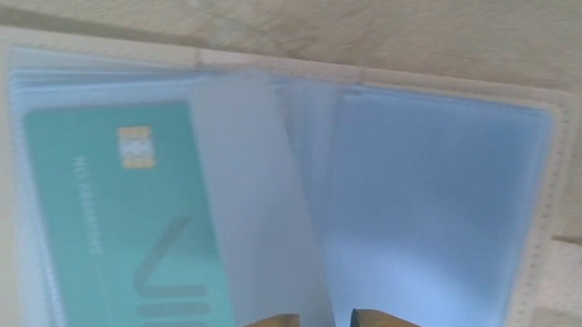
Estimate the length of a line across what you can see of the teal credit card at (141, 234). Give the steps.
True size ≈ 4.6 cm
Endpoints: (51, 255), (210, 219)
Apparent size = √((210 - 51)² + (255 - 219)²) = 163 px
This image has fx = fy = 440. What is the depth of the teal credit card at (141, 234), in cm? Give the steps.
Depth = focal length × true size / apparent size = 440 × 4.6 / 163 = 12.4 cm
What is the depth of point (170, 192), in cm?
11.4
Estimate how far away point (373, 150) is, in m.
0.12
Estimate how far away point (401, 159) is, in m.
0.12
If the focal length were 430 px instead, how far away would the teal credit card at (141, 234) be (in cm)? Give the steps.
Depth = focal length × true size / apparent size = 430 × 4.6 / 163 = 12.1 cm
